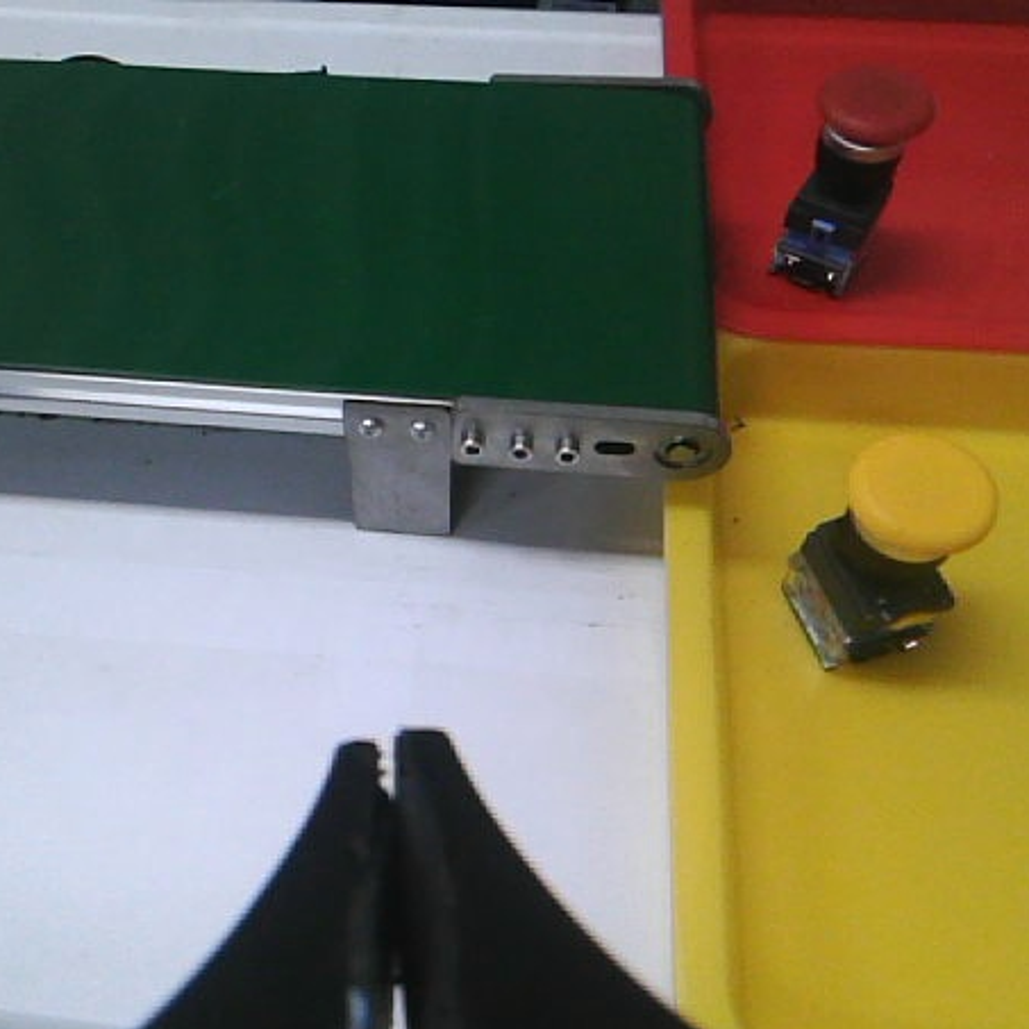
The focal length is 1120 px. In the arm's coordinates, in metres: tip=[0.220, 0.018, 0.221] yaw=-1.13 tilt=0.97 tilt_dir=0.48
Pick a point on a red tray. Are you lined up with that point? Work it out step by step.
Red tray: at (991, 251)
Going straight down, the gripper lands: below the image
Gap right in the image ≈ 0.226 m
Gap up in the image ≈ 0.301 m
Image right, in the arm's axes = (cos(yaw), sin(yaw)) = (cos(-1.13), sin(-1.13)) = (0.427, -0.904)
Image up, in the arm's axes = (-sin(yaw), cos(yaw)) = (0.904, 0.427)
Move = gap right × image right + gap up × image up = 0.226 × (0.427, -0.904) + 0.301 × (0.904, 0.427) = (0.369, -0.076) m
New position = tip + move = (0.220, 0.018) + (0.369, -0.076) = (0.589, -0.058) m
Length of the move = √(0.369² + (-0.076)²) = 0.377 m
Lined up (within 0.02 m)? 0.377 ≥ 0.02, so no
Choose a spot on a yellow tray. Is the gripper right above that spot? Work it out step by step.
Yellow tray: at (896, 823)
Going straight down, the gripper lands: below the image
Gap right in the image ≈ 0.129 m
Gap up in the image ≈ 0.072 m
Image right, in the arm's axes = (cos(yaw), sin(yaw)) = (cos(-1.13), sin(-1.13)) = (0.427, -0.904)
Image up, in the arm's axes = (-sin(yaw), cos(yaw)) = (0.904, 0.427)
Move = gap right × image right + gap up × image up = 0.129 × (0.427, -0.904) + 0.072 × (0.904, 0.427) = (0.120, -0.086) m
New position = tip + move = (0.220, 0.018) + (0.120, -0.086) = (0.340, -0.068) m
Length of the move = √(0.120² + (-0.086)²) = 0.148 m
Lined up (within 0.02 m)? 0.148 ≥ 0.02, so no
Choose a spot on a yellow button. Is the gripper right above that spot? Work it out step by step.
Yellow button: at (921, 494)
Going straight down, the gripper lands: below the image
Gap right in the image ≈ 0.130 m
Gap up in the image ≈ 0.132 m
Image right, in the arm's axes = (cos(yaw), sin(yaw)) = (cos(-1.13), sin(-1.13)) = (0.427, -0.904)
Image up, in the arm's axes = (-sin(yaw), cos(yaw)) = (0.904, 0.427)
Move = gap right × image right + gap up × image up = 0.130 × (0.427, -0.904) + 0.132 × (0.904, 0.427) = (0.175, -0.061) m
New position = tip + move = (0.220, 0.018) + (0.175, -0.061) = (0.395, -0.043) m
Length of the move = √(0.175² + (-0.061)²) = 0.185 m
Lined up (within 0.02 m)? 0.185 ≥ 0.02, so no
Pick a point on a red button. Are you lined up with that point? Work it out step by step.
Red button: at (875, 107)
Going straight down, the gripper lands: below the image
Gap right in the image ≈ 0.158 m
Gap up in the image ≈ 0.289 m
Image right, in the arm's axes = (cos(yaw), sin(yaw)) = (cos(-1.13), sin(-1.13)) = (0.427, -0.904)
Image up, in the arm's axes = (-sin(yaw), cos(yaw)) = (0.904, 0.427)
Move = gap right × image right + gap up × image up = 0.158 × (0.427, -0.904) + 0.289 × (0.904, 0.427) = (0.329, -0.019) m
New position = tip + move = (0.220, 0.018) + (0.329, -0.019) = (0.549, -0.001) m
Length of the move = √(0.329² + (-0.019)²) = 0.330 m
Lined up (within 0.02 m)? 0.330 ≥ 0.02, so no
